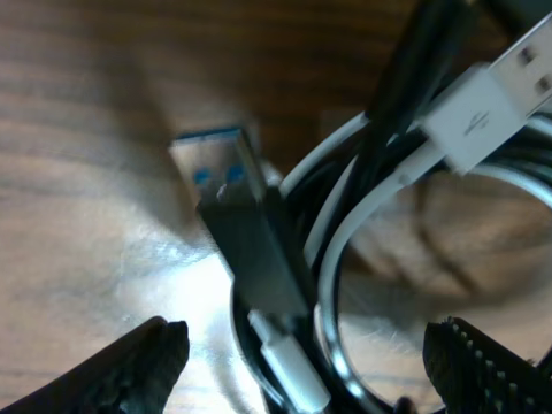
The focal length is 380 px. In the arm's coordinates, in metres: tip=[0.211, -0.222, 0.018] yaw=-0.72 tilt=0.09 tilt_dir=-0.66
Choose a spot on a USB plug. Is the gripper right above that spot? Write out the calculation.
USB plug: at (482, 109)
Where the gripper would land: (295, 271)
Error right in the picture ≈ 0.039 m
Error up in the picture ≈ 0.057 m
Picture right, in the arm's axes = (cos(yaw), sin(yaw)) = (cos(-0.72), sin(-0.72)) = (0.752, -0.659)
Picture up, in the arm's axes = (-sin(yaw), cos(yaw)) = (0.659, 0.752)
Move = error right × picture right + error up × picture up = 0.039 × (0.752, -0.659) + 0.057 × (0.659, 0.752) = (0.067, 0.017) m
New position = tip + move = (0.211, -0.222) + (0.067, 0.017) = (0.278, -0.205) m
Length of the move = √(0.067² + 0.017²) = 0.069 m
Lined up (within 0.02 m)? 0.069 ≥ 0.02, so no
